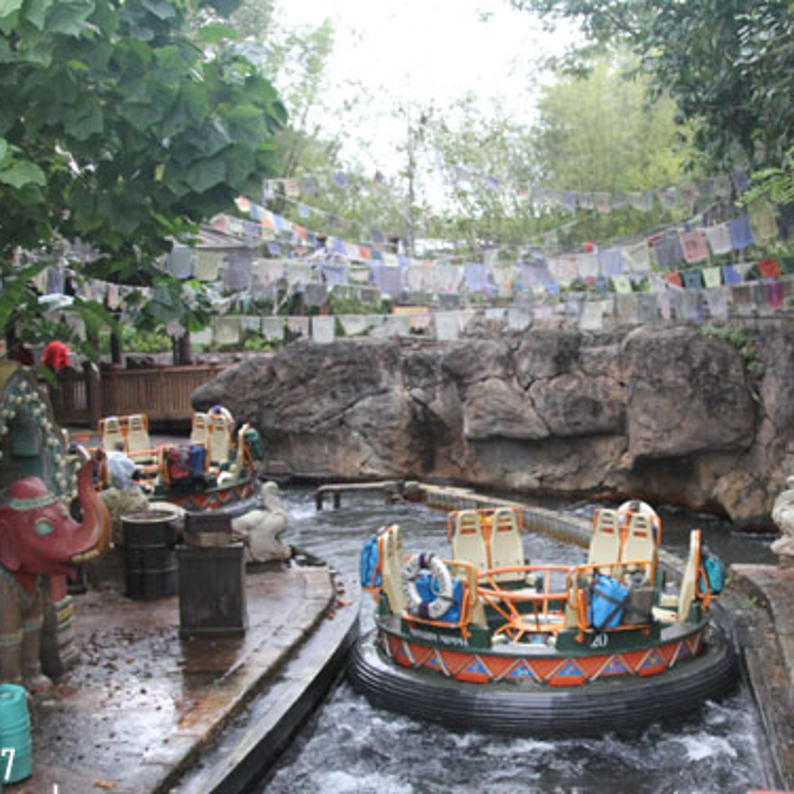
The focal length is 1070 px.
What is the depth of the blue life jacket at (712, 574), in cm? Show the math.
Opposite edges: (706, 554), (716, 594)
True size: about 38.0 cm
Size in the image = sqrt((716 - 706)^2 + (594 - 554)^2) = 41 px
Distance from the camera = focal length * true size / size in the image = 1070 * 38.0 / 41 = 991.7 cm
